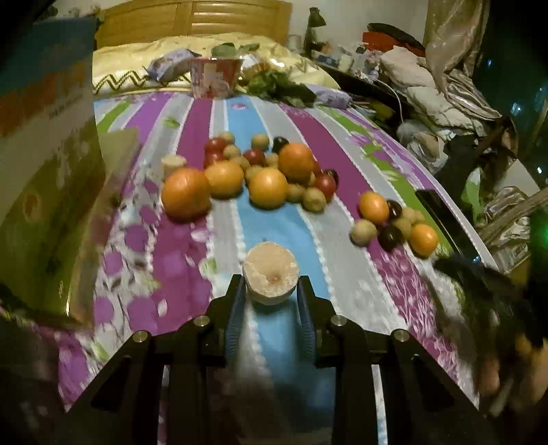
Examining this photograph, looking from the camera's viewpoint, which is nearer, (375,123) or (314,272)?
(314,272)

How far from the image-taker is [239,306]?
9.8cm

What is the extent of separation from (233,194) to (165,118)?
9.00 inches

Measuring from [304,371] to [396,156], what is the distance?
404mm

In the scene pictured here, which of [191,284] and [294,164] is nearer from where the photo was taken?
[191,284]

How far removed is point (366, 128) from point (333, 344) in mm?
492

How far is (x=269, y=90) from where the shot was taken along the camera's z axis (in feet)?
1.386

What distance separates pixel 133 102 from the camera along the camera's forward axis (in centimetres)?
33.2

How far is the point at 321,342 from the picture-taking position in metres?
0.068

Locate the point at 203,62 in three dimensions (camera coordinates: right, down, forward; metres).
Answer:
(-0.144, -0.343, 0.318)

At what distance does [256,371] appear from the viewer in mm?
106

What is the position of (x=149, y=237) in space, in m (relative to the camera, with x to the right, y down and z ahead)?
(-0.096, 0.007, 0.145)

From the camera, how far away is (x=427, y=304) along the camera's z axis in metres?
0.158

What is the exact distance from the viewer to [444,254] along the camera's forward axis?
20.5 cm

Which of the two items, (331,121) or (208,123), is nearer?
(208,123)

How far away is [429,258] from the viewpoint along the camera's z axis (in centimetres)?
19.9

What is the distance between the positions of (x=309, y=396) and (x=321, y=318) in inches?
2.75

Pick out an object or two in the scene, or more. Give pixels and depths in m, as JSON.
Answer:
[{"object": "pale peeled fruit", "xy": [271, 272], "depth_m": 0.109}]
